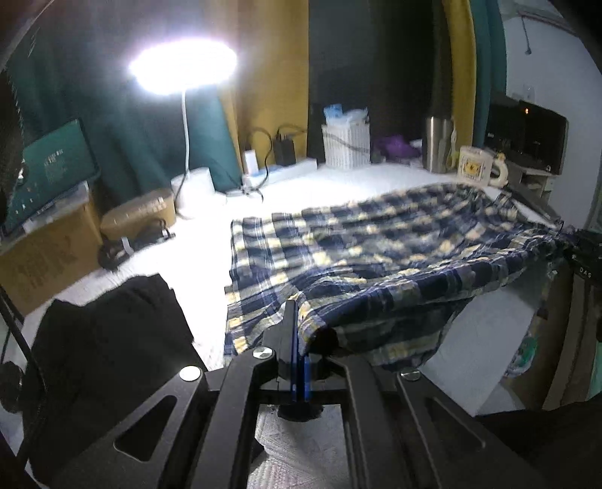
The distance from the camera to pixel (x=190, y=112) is 35 cm.
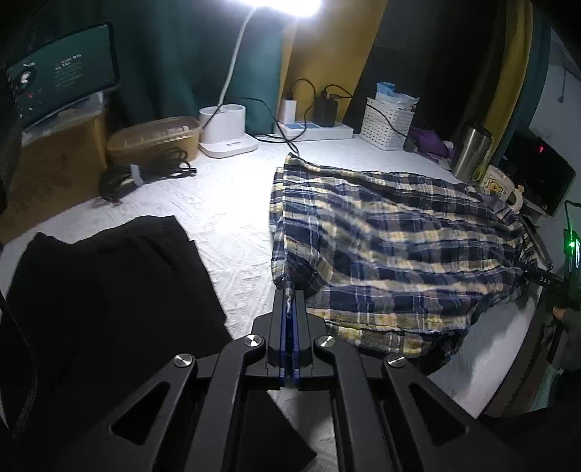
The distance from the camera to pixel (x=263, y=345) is 8 cm.
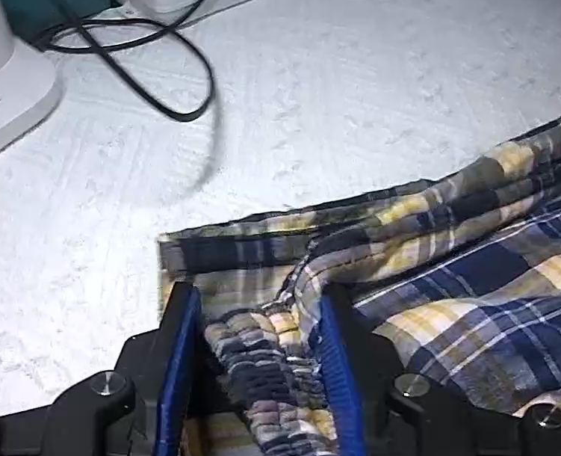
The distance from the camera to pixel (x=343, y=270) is 13 cm.
